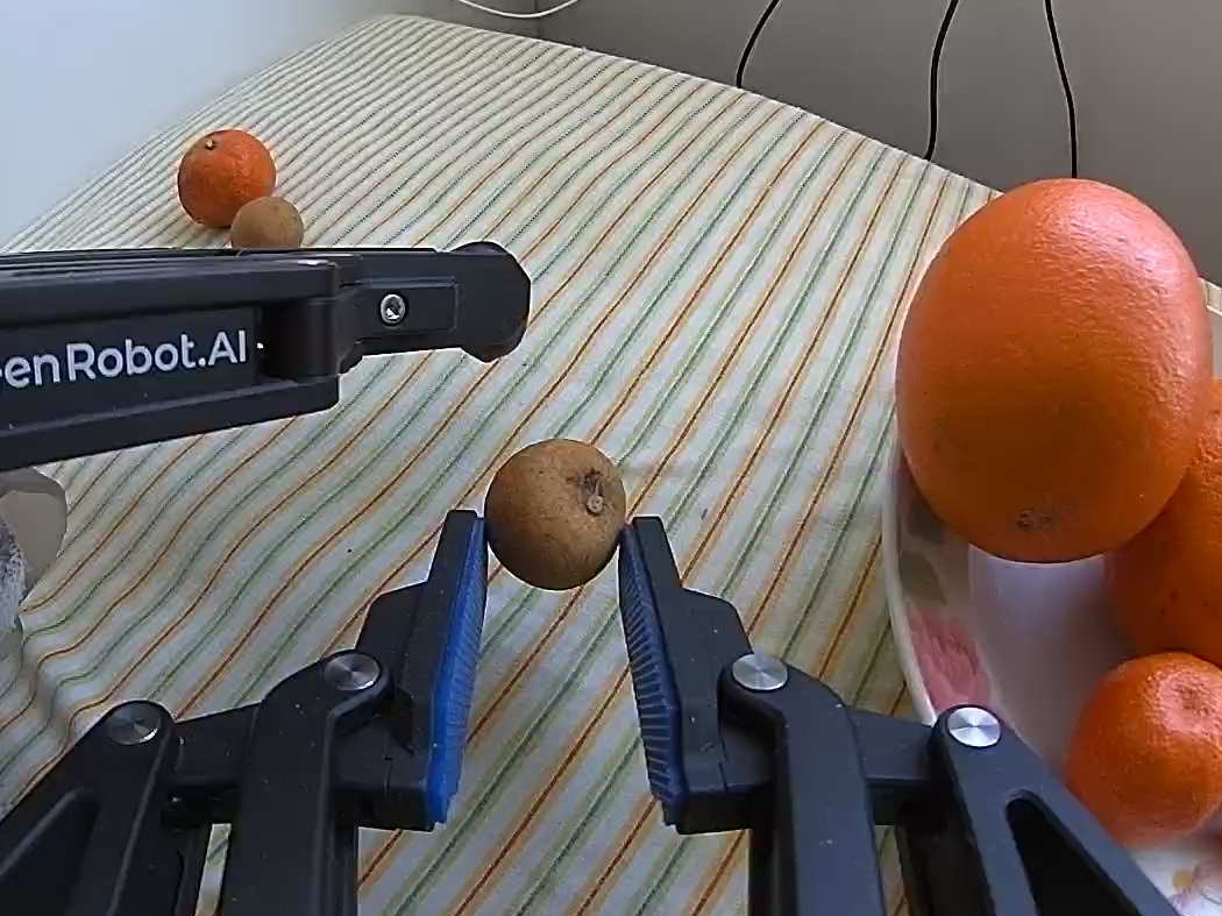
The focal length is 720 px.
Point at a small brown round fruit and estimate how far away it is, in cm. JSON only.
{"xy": [553, 513], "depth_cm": 11.3}
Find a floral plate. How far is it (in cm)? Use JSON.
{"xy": [931, 645], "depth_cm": 10.5}
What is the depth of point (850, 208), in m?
0.232
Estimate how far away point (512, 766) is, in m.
0.123
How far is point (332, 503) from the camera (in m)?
0.170
